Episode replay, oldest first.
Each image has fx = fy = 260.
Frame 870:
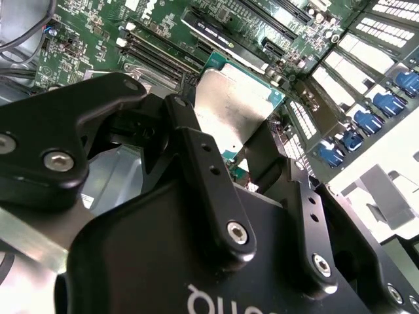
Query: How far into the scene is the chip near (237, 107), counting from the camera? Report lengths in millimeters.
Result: 148
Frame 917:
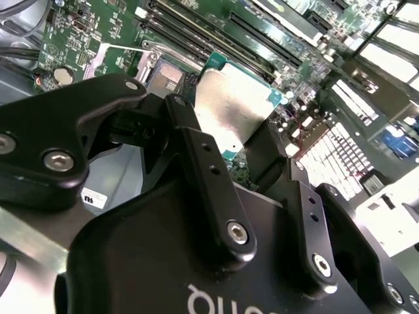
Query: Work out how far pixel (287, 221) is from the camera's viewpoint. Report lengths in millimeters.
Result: 94
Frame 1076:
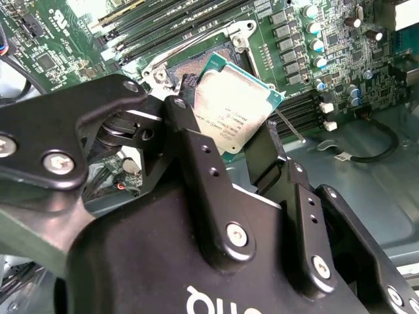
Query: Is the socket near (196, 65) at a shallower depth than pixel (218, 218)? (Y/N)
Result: N
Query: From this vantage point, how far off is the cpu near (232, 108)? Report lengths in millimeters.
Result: 146
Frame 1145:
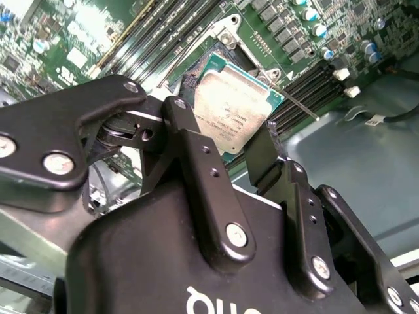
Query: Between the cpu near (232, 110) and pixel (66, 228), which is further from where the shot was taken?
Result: cpu near (232, 110)
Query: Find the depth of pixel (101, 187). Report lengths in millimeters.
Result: 321
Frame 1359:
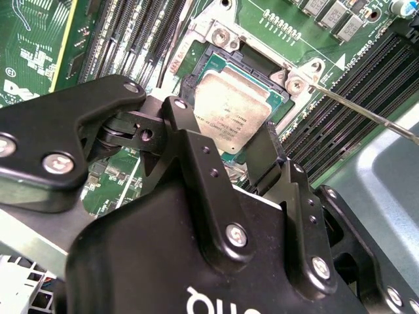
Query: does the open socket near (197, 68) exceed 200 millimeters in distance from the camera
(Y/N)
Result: N
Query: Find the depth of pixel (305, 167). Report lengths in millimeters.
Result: 175
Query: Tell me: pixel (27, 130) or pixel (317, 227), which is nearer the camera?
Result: pixel (27, 130)
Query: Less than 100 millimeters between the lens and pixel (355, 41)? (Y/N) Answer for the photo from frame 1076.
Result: N
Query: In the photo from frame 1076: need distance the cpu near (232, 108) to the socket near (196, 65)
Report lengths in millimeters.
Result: 92
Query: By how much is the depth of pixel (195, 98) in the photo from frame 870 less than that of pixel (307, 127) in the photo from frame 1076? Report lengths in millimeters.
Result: 113
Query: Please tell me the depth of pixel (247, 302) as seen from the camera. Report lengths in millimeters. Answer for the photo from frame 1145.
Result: 61
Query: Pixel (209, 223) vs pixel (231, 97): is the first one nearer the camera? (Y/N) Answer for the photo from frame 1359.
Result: Y
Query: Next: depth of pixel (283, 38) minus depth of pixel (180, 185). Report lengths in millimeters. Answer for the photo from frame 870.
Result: 205
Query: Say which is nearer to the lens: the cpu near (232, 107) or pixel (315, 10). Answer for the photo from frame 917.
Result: cpu near (232, 107)
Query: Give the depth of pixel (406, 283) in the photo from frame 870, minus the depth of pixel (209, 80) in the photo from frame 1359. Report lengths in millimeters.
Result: -42
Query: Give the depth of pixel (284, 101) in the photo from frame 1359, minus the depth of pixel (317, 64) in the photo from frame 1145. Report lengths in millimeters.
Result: -74
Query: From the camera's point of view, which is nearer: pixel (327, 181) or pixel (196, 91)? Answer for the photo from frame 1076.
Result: pixel (196, 91)
